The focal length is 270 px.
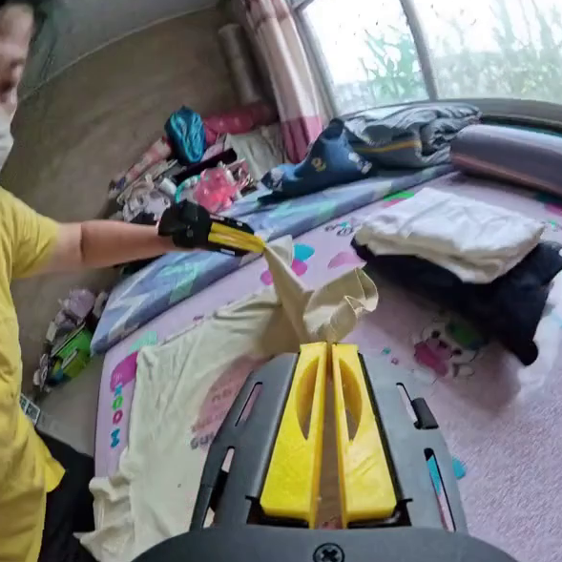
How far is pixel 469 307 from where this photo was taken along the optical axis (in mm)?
316

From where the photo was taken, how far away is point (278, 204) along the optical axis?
1.241 m

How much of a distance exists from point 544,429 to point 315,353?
366mm

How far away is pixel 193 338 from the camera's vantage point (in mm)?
683

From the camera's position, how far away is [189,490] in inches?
12.62

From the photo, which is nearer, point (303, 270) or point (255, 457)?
point (255, 457)

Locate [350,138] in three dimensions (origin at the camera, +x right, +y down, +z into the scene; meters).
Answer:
(0.326, -0.750, 1.289)

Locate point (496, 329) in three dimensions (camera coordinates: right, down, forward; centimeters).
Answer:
(28.5, 5.0, 27.6)

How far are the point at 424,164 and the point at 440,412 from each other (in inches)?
43.81

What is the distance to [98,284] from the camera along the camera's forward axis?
2.809 m

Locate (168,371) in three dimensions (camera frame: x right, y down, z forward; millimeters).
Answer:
(-280, 205, 601)

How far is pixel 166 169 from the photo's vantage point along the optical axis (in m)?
2.412

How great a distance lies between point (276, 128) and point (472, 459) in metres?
2.989

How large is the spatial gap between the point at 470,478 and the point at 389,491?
0.302m

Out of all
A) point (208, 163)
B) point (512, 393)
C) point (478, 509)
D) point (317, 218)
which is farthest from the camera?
point (208, 163)

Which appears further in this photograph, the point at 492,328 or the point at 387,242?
the point at 387,242

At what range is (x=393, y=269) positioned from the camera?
463mm

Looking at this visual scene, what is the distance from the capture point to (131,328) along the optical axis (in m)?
0.864

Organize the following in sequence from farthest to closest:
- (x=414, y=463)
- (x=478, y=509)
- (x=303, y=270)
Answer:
1. (x=303, y=270)
2. (x=478, y=509)
3. (x=414, y=463)

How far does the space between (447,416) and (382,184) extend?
3.194ft

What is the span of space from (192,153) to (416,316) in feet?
8.500

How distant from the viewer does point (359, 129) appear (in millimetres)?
1292

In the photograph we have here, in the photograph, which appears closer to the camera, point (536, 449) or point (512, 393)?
point (536, 449)
